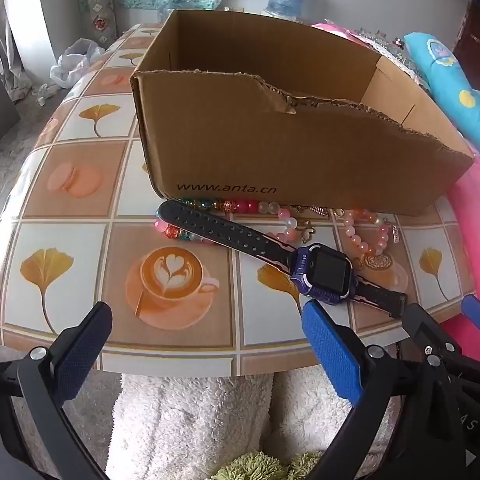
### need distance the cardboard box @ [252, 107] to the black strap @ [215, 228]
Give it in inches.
3.6 inches

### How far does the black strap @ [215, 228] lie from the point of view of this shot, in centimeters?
17.8 centimeters

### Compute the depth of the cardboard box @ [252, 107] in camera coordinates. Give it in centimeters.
11.2 centimeters

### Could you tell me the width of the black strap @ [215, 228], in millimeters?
20 millimeters

